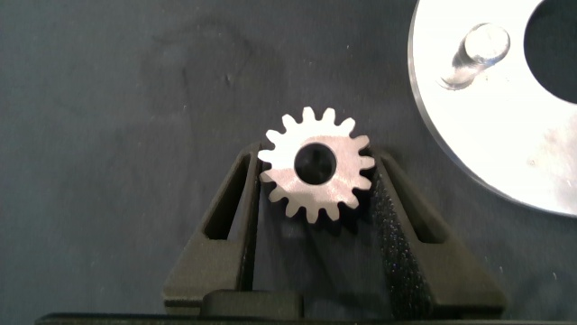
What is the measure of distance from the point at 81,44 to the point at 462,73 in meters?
0.171

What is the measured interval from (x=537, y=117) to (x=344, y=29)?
0.087 meters

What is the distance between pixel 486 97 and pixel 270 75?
0.091 metres

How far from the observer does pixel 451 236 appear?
0.253ft

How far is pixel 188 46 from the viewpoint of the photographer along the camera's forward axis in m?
0.138

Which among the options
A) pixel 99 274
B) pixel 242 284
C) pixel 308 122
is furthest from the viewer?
pixel 99 274

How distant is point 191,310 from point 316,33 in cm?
12.0

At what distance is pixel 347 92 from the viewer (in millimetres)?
131

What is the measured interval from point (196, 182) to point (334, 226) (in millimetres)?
65

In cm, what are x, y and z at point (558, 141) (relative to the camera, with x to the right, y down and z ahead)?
(10.7, -0.8, 11.5)

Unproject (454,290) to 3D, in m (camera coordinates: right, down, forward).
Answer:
(0.037, 0.029, 0.065)

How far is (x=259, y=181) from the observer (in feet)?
0.362

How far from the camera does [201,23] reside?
0.453 ft

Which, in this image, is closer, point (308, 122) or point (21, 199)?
point (308, 122)

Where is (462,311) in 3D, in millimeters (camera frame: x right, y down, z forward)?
(37, 32, 63)

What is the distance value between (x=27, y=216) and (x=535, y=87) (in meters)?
0.233

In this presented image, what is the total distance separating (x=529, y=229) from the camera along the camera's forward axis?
0.122 meters

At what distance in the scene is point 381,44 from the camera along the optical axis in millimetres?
131

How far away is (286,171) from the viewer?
0.367ft

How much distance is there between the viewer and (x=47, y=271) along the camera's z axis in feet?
0.451

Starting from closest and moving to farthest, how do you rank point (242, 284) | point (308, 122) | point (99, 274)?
point (242, 284) < point (308, 122) < point (99, 274)

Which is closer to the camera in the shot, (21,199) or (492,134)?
(492,134)
